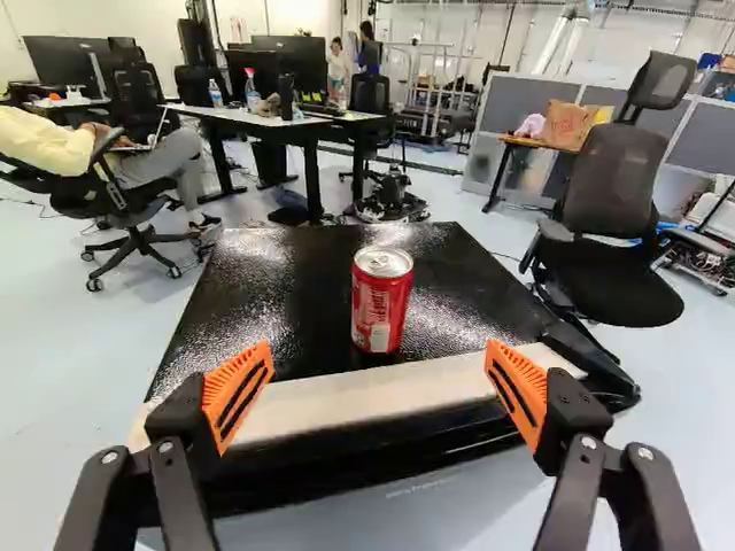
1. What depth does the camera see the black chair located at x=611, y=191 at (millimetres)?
1191
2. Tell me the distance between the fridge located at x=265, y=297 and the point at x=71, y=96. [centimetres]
343.2
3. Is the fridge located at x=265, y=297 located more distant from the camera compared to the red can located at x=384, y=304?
Yes.
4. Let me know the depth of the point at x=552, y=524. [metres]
0.080
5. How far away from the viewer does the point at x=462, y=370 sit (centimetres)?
28.4
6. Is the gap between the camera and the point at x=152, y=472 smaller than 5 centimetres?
No.
